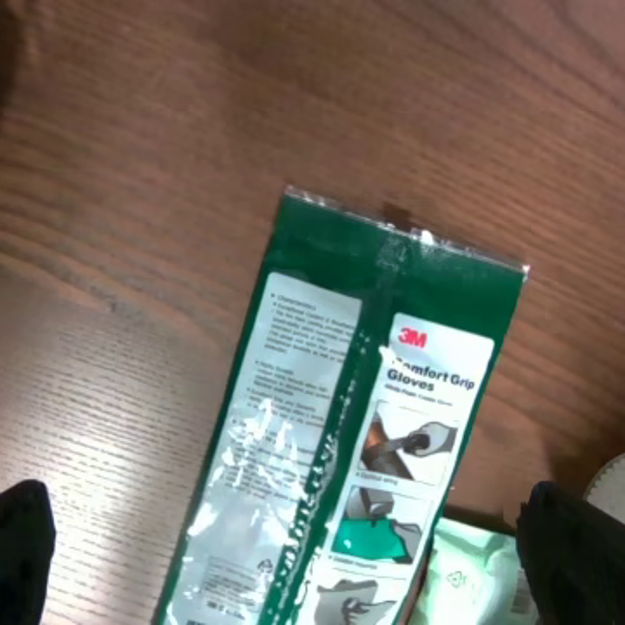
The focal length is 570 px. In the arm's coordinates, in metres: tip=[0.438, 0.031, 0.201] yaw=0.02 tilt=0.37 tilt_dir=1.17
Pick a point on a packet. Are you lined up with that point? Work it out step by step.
Packet: pixel (382, 304)
Spot straight below the gripper: (222, 329)
Offset right in the image: about 0.083 m
Offset up in the image: about 0.014 m
Image right, in the arm's axes = (cos(yaw), sin(yaw)) = (cos(0.02), sin(0.02)) = (1.000, 0.020)
Image up, in the arm's axes = (-sin(yaw), cos(yaw)) = (-0.020, 1.000)
Move = offset right * image right + offset up * image up = 0.083 * (1.000, 0.020) + 0.014 * (-0.020, 1.000) = (0.083, 0.016) m
New position = tip + move = (0.438, 0.031) + (0.083, 0.016) = (0.521, 0.047) m
Length of the move = sqrt(0.083^2 + 0.016^2) = 0.085 m
Lined up (within 0.02 m)? 0.085 >= 0.02, so no
